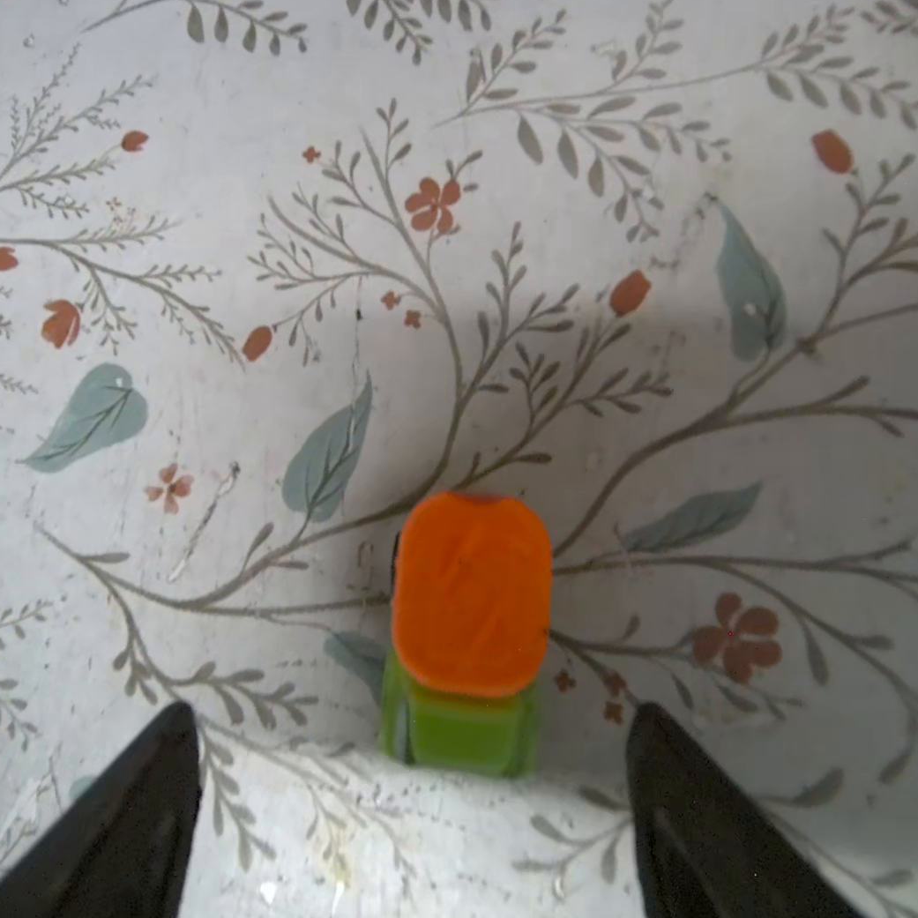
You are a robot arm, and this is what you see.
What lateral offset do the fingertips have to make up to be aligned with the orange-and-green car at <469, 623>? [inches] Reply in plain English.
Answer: Around 0.4 inches right.
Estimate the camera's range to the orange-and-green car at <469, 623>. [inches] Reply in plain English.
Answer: Approximately 3.6 inches.
